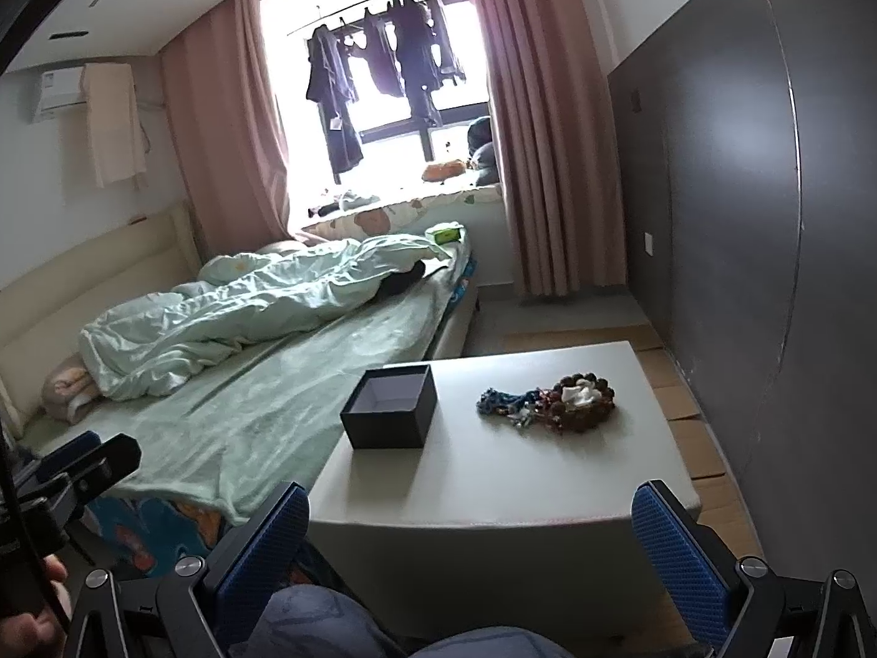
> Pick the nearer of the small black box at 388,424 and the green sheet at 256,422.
small black box
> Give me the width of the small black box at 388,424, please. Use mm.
122
